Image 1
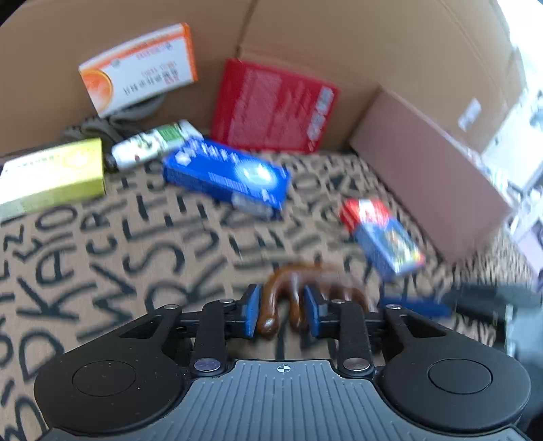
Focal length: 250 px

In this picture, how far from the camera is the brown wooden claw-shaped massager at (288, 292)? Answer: 15.6 cm.
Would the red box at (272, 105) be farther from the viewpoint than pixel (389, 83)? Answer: No.
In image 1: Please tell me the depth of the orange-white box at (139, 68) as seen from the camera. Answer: 17.6 cm.
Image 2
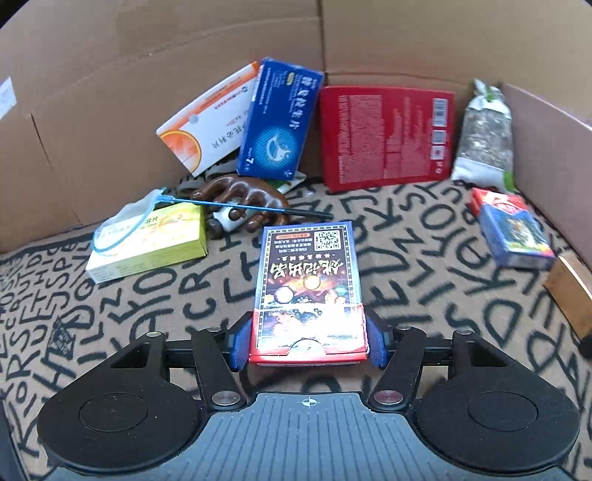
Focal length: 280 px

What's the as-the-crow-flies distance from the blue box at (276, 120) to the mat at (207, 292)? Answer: 15.4 cm.
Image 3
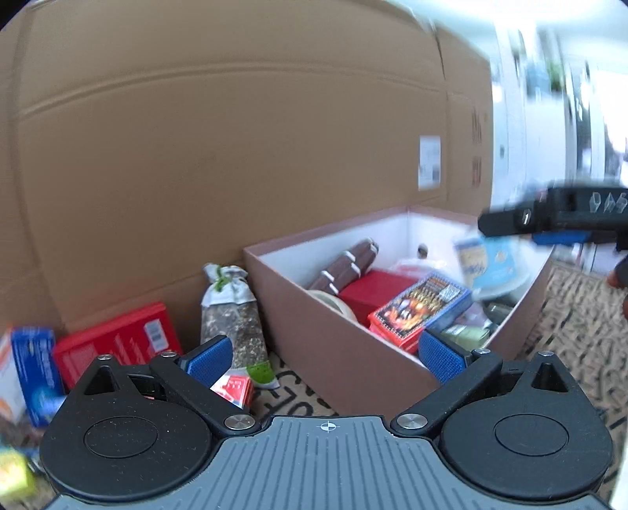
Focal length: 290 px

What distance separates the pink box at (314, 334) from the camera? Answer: 23.2 cm.
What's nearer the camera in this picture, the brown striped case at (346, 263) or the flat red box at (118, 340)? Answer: The flat red box.
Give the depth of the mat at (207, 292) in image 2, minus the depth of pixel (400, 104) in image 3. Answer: -21.1 cm.
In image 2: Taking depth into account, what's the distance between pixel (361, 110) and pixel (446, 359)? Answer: 20.8 cm.
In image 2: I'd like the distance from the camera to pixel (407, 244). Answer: 20.7 cm.
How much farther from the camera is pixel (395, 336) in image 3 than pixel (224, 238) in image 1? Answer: 5.9 cm.
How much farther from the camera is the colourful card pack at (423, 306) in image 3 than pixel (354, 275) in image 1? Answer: 5.8 cm.
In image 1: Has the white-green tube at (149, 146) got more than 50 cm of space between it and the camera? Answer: No.
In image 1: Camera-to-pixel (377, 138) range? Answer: 34.9 cm.
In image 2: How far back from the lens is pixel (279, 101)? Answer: 21.2 cm.
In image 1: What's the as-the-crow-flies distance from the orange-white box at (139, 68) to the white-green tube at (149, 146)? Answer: 8.2 cm.
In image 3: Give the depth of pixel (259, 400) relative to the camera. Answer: 26.8 cm.
